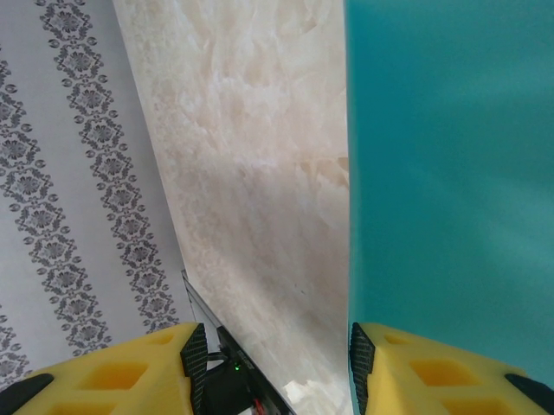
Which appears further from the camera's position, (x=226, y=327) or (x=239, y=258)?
(x=226, y=327)

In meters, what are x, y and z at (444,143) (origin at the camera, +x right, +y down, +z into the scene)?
(0.061, -0.025, 0.124)

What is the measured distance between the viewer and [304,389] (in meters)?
0.317

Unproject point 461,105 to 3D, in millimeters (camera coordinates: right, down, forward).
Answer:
(62, -36, 114)

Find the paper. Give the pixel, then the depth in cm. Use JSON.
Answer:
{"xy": [450, 173], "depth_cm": 12.5}

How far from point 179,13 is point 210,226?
23.1 centimetres

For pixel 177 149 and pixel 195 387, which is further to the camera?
pixel 177 149

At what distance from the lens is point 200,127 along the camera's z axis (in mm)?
347

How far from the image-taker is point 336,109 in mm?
167

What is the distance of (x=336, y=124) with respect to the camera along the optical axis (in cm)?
17.1

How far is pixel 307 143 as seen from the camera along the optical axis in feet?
0.645

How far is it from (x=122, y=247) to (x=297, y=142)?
21.72 inches

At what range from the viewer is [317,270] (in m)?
0.230

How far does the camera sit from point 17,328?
58.5 cm

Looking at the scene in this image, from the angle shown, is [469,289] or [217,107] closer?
[469,289]

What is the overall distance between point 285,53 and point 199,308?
0.574 metres

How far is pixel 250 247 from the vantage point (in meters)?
0.326

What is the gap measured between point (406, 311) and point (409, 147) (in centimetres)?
8.1
